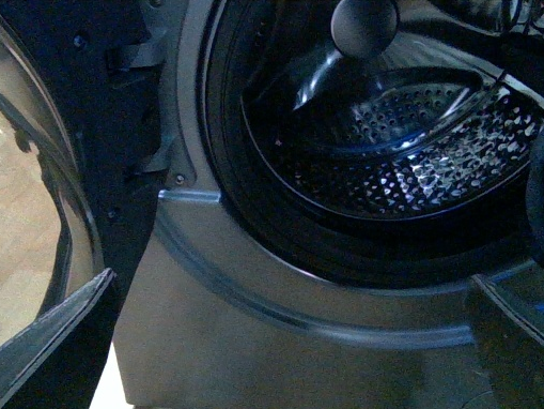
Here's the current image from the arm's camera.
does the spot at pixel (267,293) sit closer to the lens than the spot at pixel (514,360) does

No.

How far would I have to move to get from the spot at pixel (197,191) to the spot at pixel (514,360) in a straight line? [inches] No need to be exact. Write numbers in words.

Thirteen inches.

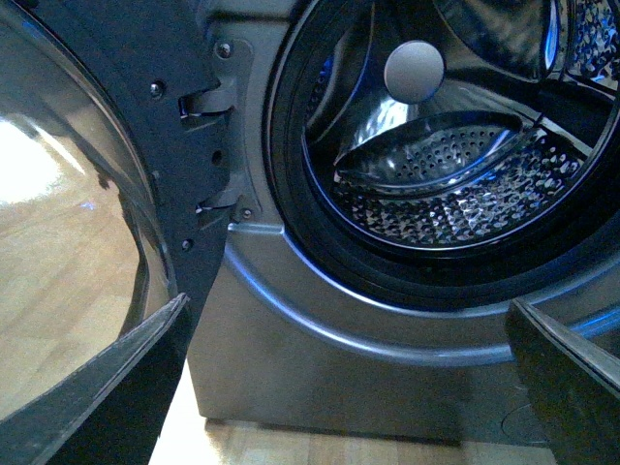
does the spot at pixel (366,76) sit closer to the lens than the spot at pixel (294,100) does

No.

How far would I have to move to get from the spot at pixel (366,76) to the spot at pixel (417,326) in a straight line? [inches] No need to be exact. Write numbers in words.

Twenty inches.

